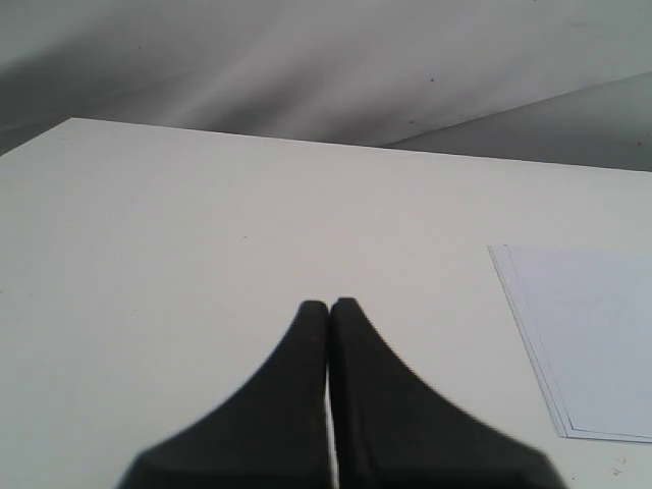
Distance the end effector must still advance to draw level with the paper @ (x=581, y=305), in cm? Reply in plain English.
Something like 27.0 cm.
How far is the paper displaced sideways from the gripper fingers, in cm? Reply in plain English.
21.2 cm right or so.
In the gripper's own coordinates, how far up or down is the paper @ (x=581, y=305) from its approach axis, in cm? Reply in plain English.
Move 14.1 cm down.
